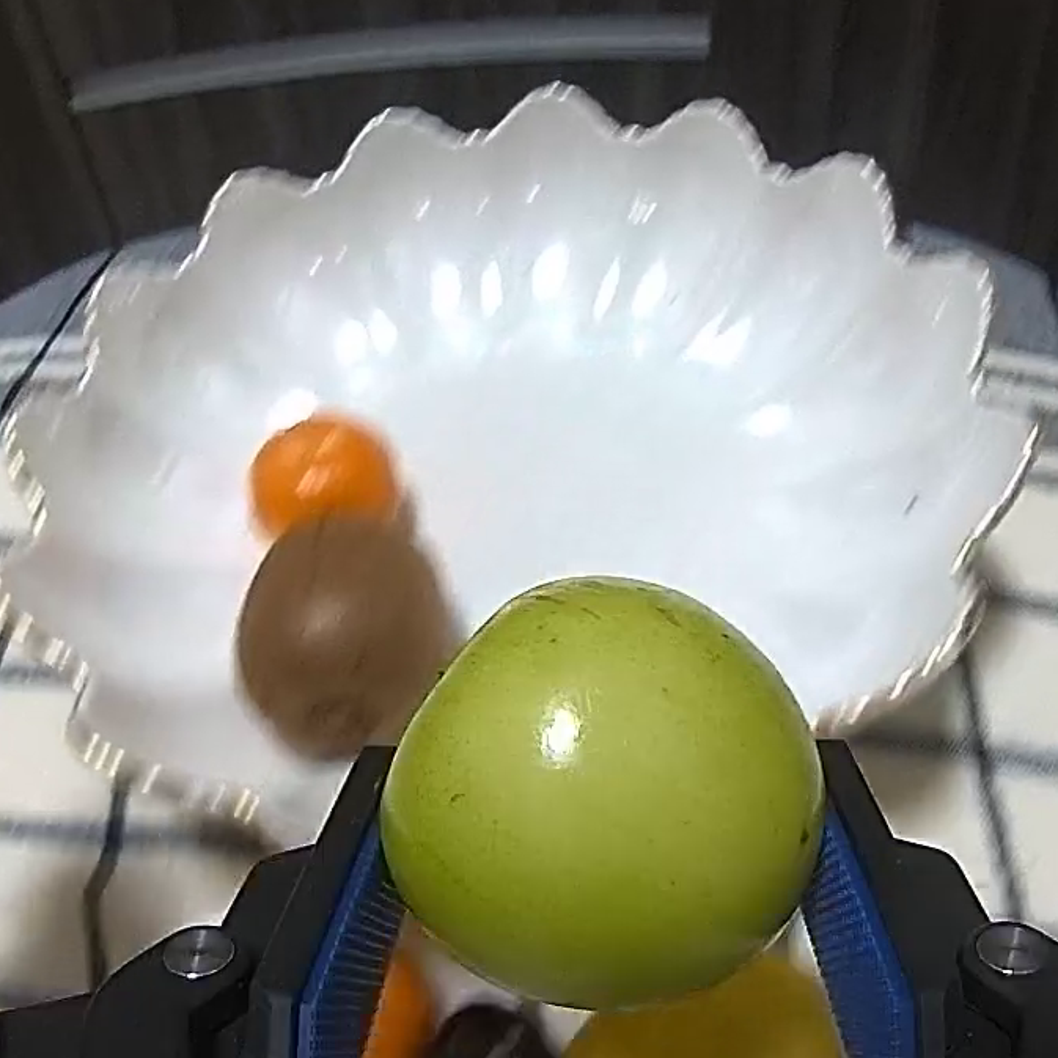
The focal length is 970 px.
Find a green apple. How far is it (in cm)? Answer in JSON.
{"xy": [599, 816], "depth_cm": 8.8}
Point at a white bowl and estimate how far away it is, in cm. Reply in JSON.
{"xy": [668, 356], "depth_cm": 33.4}
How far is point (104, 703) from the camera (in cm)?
20.0
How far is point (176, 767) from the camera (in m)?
0.192
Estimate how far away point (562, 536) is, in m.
0.293
